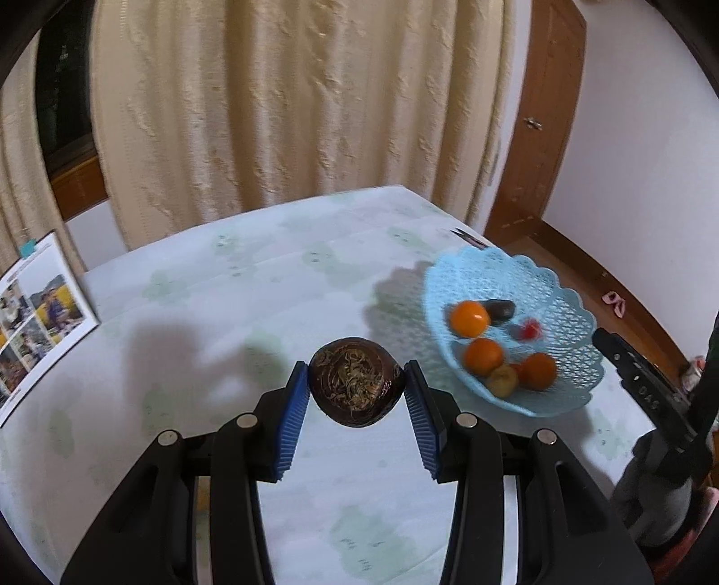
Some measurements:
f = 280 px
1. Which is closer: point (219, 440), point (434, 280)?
point (219, 440)
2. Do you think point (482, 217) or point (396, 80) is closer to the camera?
point (396, 80)
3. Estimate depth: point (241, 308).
11.3 inches
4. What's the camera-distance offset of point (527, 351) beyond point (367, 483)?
3.7 inches
